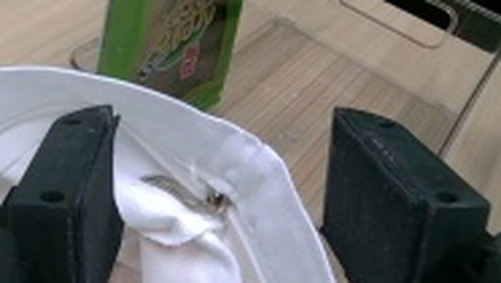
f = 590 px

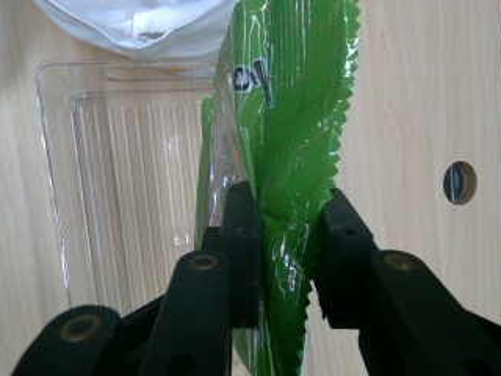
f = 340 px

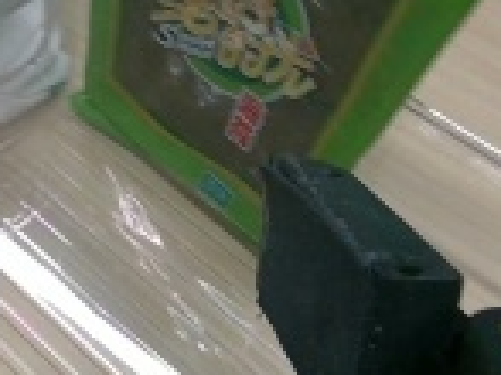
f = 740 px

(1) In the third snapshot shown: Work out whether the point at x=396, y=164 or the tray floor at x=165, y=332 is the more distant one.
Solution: point at x=396, y=164
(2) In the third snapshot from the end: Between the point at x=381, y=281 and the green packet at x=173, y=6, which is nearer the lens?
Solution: point at x=381, y=281
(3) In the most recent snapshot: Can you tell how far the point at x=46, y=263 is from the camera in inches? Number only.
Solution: 9.9
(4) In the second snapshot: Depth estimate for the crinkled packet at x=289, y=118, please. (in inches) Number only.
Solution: 3.0
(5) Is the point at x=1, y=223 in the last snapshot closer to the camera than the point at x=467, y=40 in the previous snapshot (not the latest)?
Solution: Yes
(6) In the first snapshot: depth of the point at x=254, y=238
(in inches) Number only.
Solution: 8.1
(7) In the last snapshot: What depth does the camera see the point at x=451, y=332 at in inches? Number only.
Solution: 3.2
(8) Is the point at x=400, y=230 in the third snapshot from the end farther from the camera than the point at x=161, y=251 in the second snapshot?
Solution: No
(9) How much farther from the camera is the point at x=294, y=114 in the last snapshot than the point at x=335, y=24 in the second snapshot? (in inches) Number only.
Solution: 6.1
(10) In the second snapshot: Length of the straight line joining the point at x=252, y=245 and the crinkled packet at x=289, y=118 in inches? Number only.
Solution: 1.2
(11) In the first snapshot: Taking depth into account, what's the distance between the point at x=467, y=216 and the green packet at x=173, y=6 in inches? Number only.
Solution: 7.6
